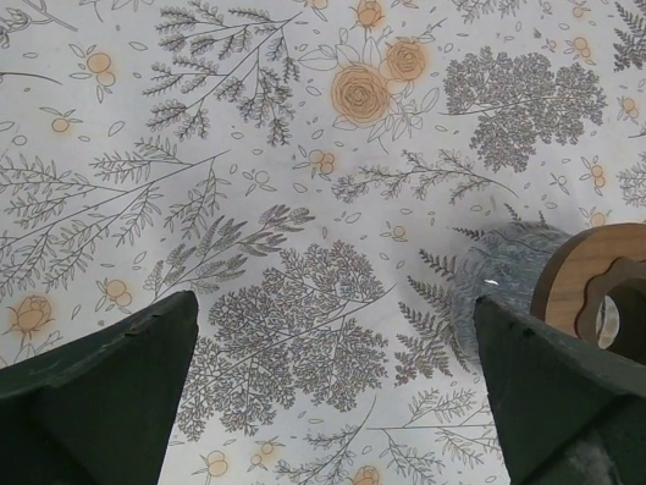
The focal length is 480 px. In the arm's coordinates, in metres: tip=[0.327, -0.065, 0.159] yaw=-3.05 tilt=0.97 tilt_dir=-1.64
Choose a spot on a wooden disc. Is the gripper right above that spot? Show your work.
Wooden disc: pixel (587, 254)
Spot straight below the gripper: (279, 294)
Offset right in the picture ~ 0.131 m
Offset up in the picture ~ 0.022 m
Picture right, in the arm's axes = (cos(yaw), sin(yaw)) = (cos(-3.05), sin(-3.05)) = (-0.996, -0.091)
Picture up, in the arm's axes = (-sin(yaw), cos(yaw)) = (0.091, -0.996)
Move = offset right * picture right + offset up * picture up = 0.131 * (-0.996, -0.091) + 0.022 * (0.091, -0.996) = (-0.128, -0.034) m
Goal = tip + move = (0.327, -0.065) + (-0.128, -0.034) = (0.199, -0.099) m
Distance to move = sqrt((-0.128)**2 + (-0.034)**2) = 0.132 m
Lined up (within 0.02 m)? 0.132 >= 0.02, so no
